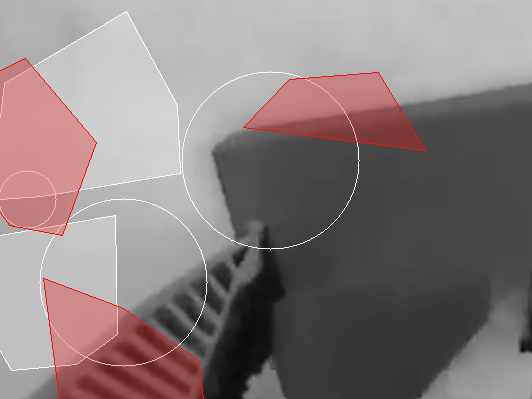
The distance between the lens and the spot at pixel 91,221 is 0.13 m.
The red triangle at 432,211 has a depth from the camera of 0.12 m.
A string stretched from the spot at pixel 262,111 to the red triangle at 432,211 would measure 0.03 m.
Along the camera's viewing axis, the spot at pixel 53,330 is 0.14 m out.
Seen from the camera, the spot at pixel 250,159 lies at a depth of 0.12 m.
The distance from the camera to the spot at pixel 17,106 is 0.13 m.
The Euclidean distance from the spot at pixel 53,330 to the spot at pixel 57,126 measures 0.04 m.
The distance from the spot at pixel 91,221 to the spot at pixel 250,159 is 0.03 m.
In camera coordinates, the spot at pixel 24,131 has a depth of 0.13 m.
